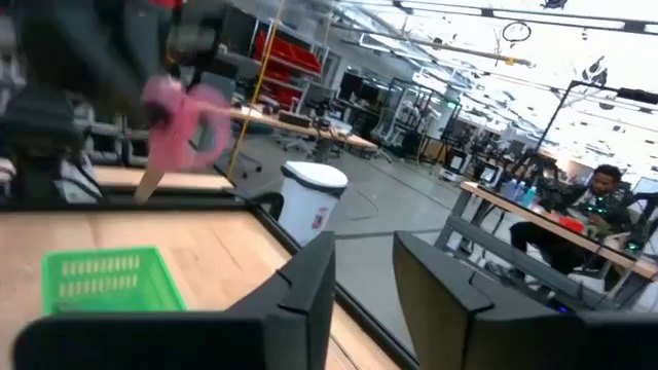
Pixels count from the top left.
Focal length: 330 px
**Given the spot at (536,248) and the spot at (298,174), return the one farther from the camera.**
the spot at (536,248)

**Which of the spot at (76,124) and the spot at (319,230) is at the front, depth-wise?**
the spot at (76,124)

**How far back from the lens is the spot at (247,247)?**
~2.0 feet

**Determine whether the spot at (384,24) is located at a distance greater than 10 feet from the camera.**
yep

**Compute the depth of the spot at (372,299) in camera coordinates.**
~6.9 feet

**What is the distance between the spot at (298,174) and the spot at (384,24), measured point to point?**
~13.9 feet

